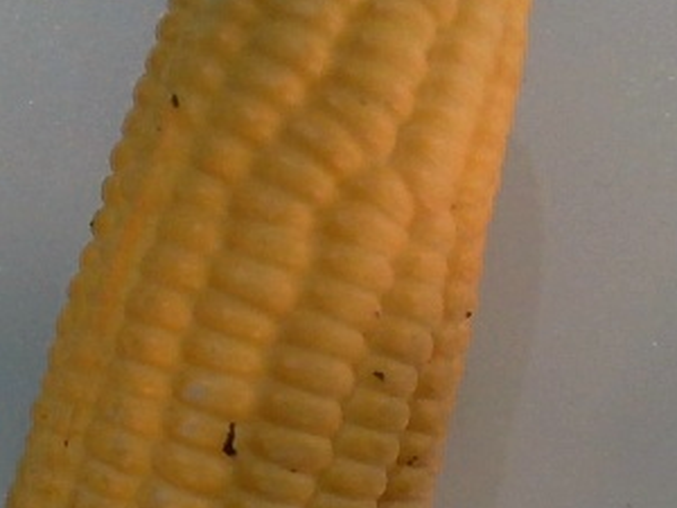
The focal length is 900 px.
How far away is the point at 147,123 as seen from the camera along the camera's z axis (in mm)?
91

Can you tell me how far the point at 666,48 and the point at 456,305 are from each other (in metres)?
0.067

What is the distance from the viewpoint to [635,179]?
0.134m

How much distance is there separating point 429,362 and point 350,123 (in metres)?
0.024

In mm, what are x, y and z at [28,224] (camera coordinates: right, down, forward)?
(-47, -4, 137)

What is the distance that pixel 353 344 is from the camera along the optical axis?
0.083 meters

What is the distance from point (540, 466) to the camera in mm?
132

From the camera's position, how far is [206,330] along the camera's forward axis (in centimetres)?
8.2

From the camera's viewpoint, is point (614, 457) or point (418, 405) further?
point (614, 457)

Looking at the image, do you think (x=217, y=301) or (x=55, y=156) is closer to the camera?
(x=217, y=301)

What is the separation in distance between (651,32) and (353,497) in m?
0.087

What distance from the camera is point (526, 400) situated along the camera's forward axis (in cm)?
13.2

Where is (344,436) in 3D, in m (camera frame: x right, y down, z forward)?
(0.001, 0.017, 0.083)

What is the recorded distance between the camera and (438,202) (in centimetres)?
8.8

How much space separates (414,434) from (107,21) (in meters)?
0.084

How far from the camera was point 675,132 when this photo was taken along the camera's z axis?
135 millimetres

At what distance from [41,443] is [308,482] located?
28 mm

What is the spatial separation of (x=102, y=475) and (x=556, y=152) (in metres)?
0.082

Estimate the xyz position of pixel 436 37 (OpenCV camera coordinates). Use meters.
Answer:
(0.009, -0.020, 0.089)

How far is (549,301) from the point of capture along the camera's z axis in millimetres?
133

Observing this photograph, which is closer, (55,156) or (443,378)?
(443,378)
